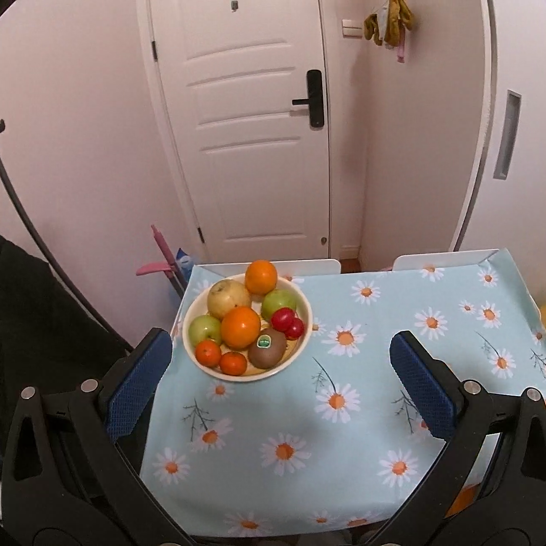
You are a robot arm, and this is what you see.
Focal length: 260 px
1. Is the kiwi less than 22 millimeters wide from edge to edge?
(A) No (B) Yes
A
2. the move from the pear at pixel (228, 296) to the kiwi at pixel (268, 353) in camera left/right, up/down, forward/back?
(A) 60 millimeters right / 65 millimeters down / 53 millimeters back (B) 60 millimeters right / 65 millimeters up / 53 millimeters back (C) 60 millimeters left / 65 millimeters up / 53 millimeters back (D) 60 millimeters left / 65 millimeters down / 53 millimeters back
A
